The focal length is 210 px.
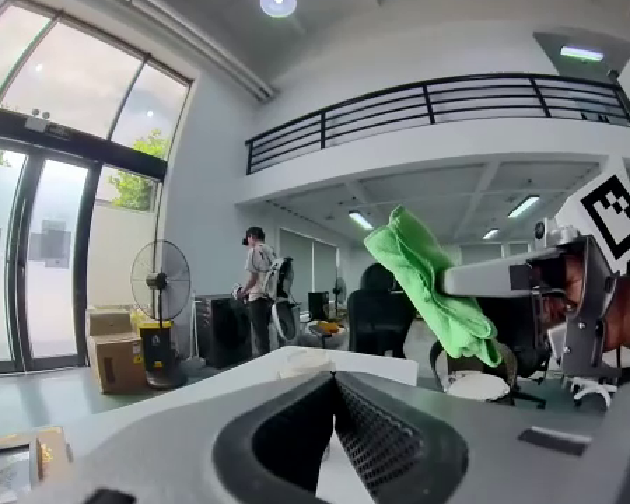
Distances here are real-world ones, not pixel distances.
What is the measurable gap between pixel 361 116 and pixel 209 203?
2701 mm

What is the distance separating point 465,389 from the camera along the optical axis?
0.907 meters

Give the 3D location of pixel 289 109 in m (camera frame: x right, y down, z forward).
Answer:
(-0.522, -2.719, 3.663)

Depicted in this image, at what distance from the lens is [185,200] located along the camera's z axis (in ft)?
9.428

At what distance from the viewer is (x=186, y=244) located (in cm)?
284.8

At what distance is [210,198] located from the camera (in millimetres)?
3247

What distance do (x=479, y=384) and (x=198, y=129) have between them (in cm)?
456.3

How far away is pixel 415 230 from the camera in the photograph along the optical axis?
0.177m

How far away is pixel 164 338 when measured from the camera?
205.0 cm

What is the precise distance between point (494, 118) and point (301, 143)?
2797 millimetres

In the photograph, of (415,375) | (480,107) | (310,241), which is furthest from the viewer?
(310,241)

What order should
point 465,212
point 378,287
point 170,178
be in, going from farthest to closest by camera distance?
point 465,212
point 170,178
point 378,287

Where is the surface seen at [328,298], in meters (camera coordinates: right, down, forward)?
(0.362, 1.303, 5.743)

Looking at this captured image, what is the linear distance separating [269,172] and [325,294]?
3.398m

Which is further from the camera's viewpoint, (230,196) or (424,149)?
(230,196)

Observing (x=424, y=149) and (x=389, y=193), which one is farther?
(x=389, y=193)

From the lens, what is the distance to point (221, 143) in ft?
11.285

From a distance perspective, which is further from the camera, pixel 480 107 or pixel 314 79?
pixel 314 79

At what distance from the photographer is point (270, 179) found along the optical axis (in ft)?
10.931

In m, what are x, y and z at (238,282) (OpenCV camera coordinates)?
(-1.352, 0.520, 3.617)

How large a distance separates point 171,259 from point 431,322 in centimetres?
257.6

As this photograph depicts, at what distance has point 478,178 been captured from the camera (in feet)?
8.906

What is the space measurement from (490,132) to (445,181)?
1295mm
